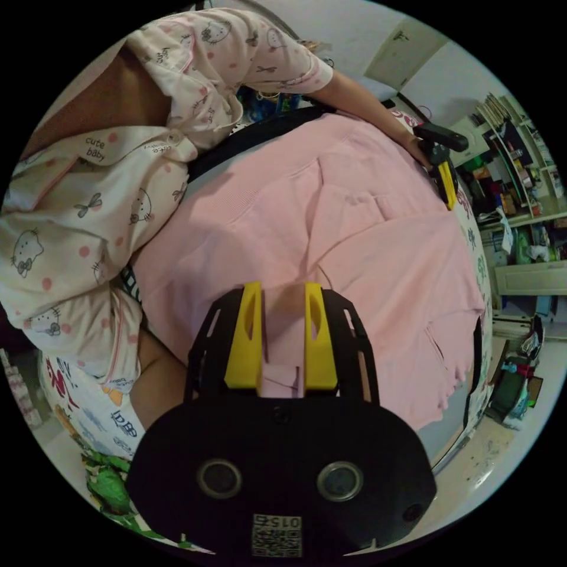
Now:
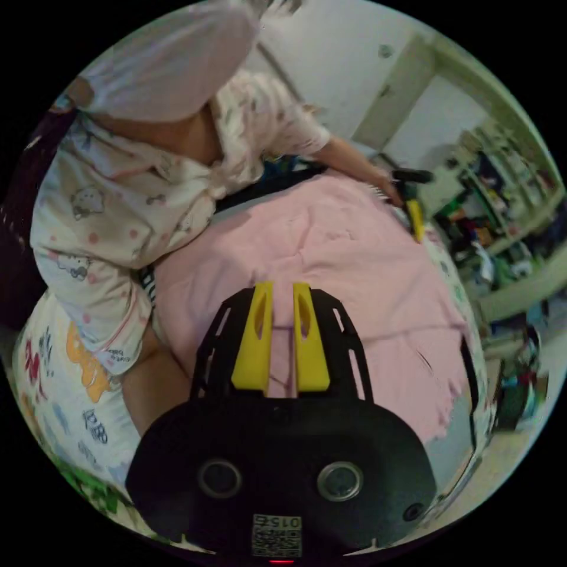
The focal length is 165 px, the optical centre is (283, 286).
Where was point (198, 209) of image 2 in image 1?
[156, 187]
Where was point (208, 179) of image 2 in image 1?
[162, 140]
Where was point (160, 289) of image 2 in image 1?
[144, 291]
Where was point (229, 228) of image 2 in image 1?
[208, 199]
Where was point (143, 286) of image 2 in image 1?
[129, 290]
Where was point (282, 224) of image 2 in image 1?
[282, 184]
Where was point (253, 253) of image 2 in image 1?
[242, 232]
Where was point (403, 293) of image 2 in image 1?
[431, 275]
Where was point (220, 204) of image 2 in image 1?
[194, 167]
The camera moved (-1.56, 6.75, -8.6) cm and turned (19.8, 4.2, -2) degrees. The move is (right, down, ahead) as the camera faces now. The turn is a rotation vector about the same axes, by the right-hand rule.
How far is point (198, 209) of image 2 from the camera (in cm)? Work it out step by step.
Match in image 1: (156, 187)
Lens distortion: too large to triangulate
Depth ≈ 28.2 cm
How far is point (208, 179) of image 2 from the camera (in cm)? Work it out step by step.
Match in image 1: (162, 140)
Lens distortion: too large to triangulate
Depth ≈ 27.1 cm
